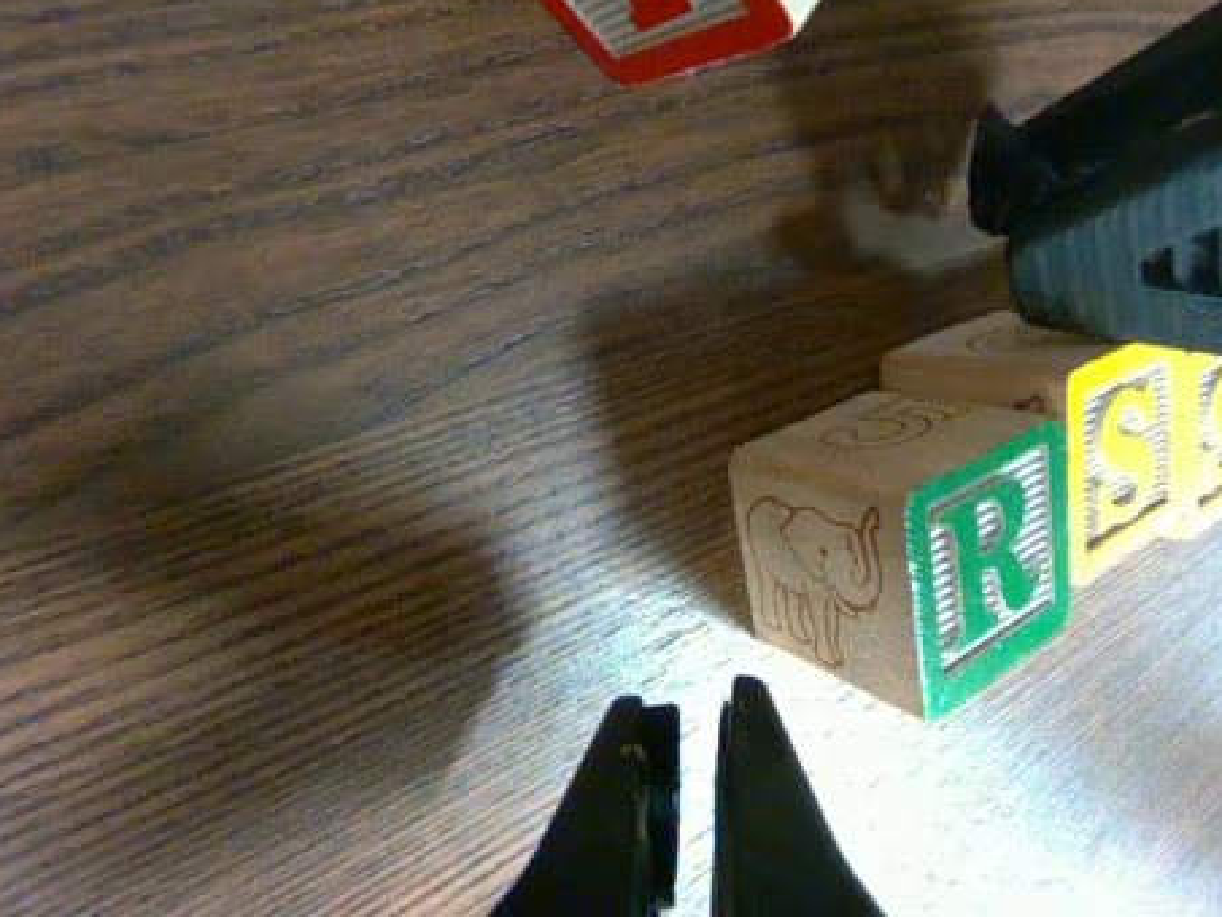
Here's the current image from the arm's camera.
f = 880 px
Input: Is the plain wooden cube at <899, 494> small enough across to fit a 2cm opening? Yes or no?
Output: no
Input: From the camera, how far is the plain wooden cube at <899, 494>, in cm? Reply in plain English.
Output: The plain wooden cube at <899, 494> sits 9.6cm from the camera.
